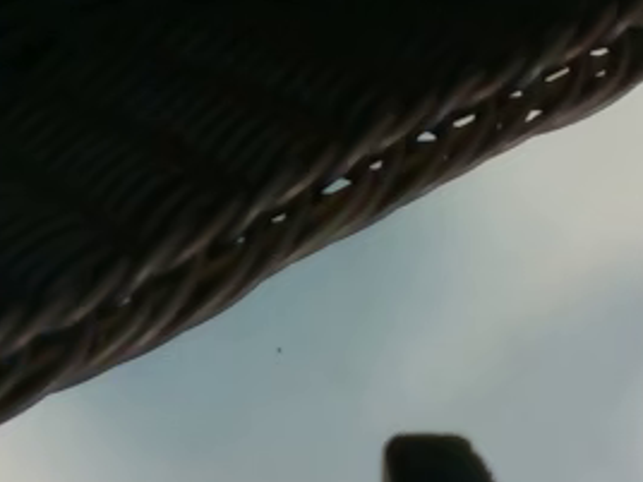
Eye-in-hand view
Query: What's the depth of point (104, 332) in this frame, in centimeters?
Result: 15.6 centimeters
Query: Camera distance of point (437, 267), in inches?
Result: 11.1 inches
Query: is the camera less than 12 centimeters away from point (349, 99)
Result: No
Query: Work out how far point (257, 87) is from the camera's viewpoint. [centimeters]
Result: 18.8 centimeters
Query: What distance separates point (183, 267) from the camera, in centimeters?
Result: 16.0 centimeters
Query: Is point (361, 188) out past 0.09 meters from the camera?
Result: Yes
